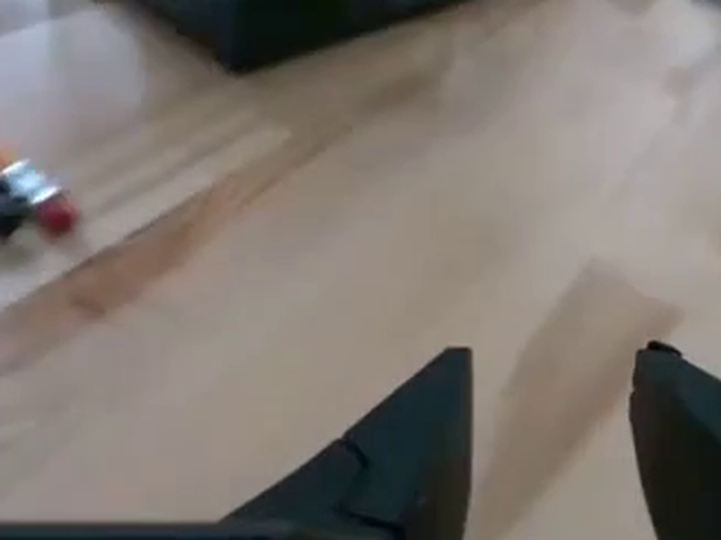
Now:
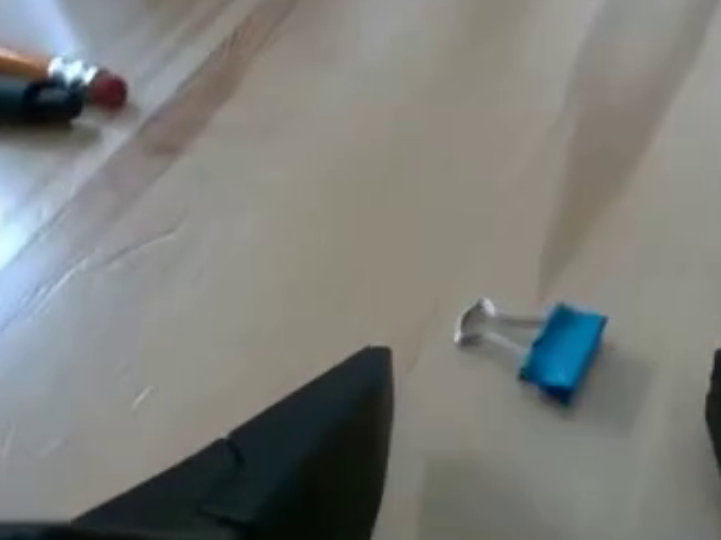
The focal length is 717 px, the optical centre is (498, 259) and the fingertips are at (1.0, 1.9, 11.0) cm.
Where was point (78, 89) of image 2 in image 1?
[21, 207]
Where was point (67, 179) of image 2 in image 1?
out of view
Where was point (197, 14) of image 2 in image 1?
[184, 148]
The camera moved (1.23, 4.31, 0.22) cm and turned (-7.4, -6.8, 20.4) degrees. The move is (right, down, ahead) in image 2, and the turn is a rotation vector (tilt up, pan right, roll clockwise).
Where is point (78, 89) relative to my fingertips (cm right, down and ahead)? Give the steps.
In image 1: (21, 207)
Lens distortion: small
With the camera's turn undone = (21, 207) rotated by (7.4, 6.8, -20.4) degrees = (128, 267)
Disparity in y = 267 - 89 = 178 px
Pixels from centre = 267 - 259 = 8 px
Depth = (focal length * move down - pixels from centre * move ahead) / disparity = (717 * 4.31 - 8 * 0.22) / 178 = (3090.27 - 1.76) / 178 = 3088.51 / 178 = 17.4 cm
Right of the camera = (x - centre x) * depth / focal length = (78 - 498) * 17.4 / 717 = -10.2 cm
Down from the camera = (y - centre y) * depth / focal length = (89 - 259) * 17.4 / 717 = -4.1 cm
Offset = (right, down, depth) - fingertips = (-10.2, -4.1, 17.4) - (1.0, 1.9, 11.0) = (-11.2, -6.0, 6.4) cm
Between the fingers? no
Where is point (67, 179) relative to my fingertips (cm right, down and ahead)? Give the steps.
In image 1: out of view, so can't triangulate
Estimated depth ≈ 16.2 cm
Right of the camera ≈ -9.9 cm
Down from the camera ≈ -1.8 cm
Offset = (right, down, depth) - fingertips = (-9.9, -1.8, 16.2) - (1.0, 1.9, 11.0) = (-10.9, -3.7, 5.2) cm
Between the fingers? no
